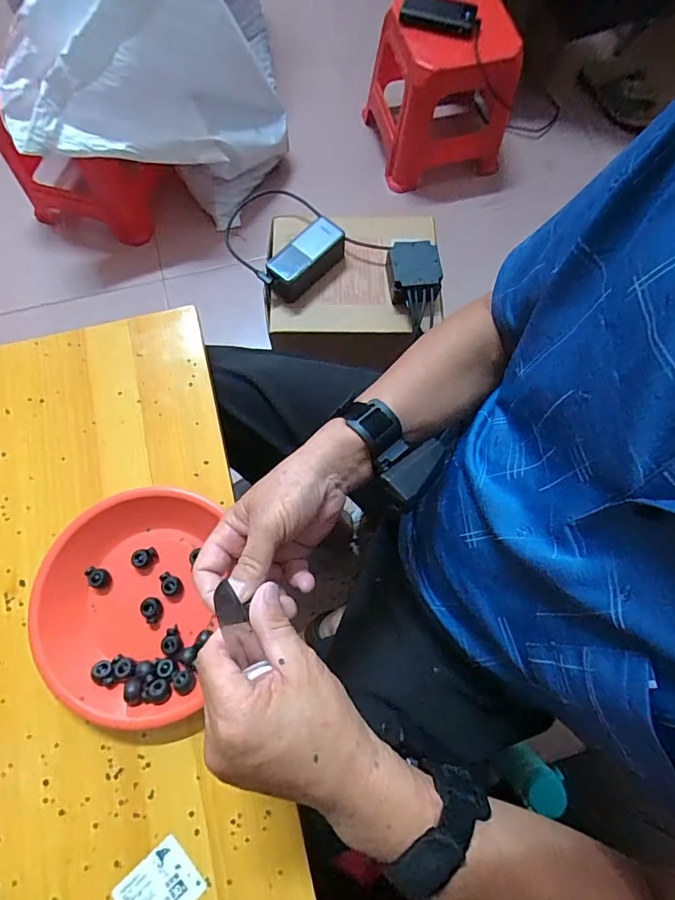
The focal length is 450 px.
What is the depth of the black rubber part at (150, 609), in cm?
41.7
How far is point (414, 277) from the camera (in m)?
0.69
